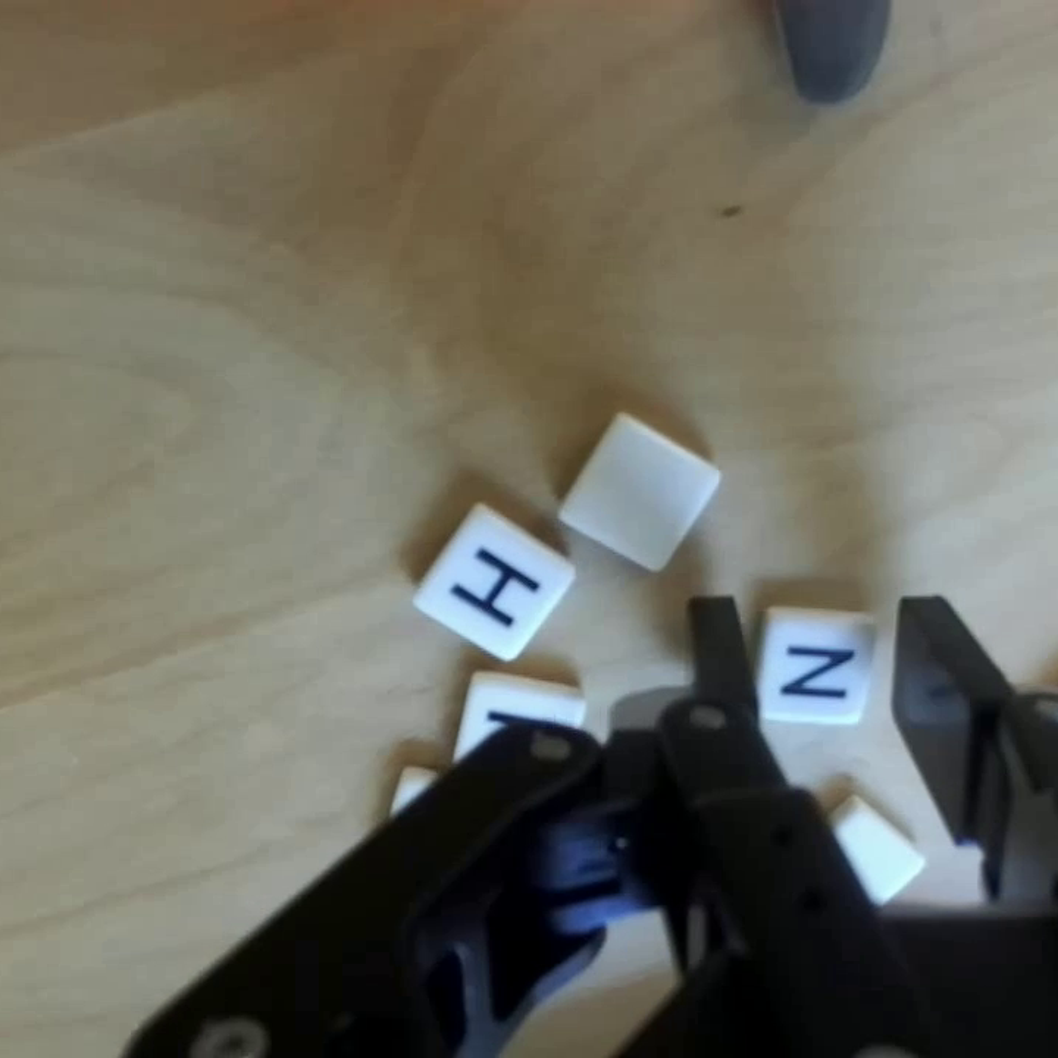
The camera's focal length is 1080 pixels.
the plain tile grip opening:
19 mm
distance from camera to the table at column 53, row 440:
155 mm
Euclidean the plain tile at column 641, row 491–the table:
85 mm
